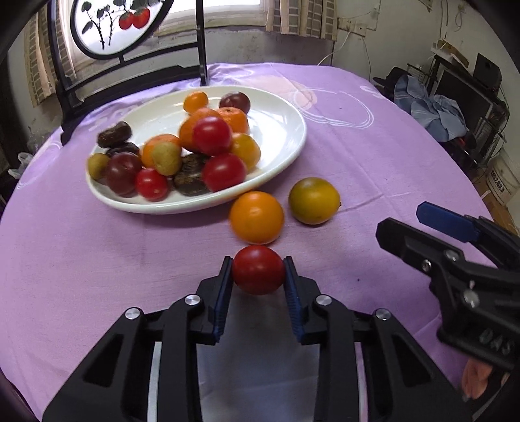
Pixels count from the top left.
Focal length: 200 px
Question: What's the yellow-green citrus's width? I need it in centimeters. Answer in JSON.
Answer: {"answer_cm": 3.9}

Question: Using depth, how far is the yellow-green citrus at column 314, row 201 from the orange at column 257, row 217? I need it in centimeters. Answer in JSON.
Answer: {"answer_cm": 4.5}

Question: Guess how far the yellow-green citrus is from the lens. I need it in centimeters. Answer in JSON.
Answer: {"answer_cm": 14.2}

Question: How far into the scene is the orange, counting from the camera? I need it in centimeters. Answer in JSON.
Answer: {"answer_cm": 12.9}

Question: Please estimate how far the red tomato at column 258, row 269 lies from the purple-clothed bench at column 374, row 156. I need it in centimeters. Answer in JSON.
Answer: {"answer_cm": 21.3}

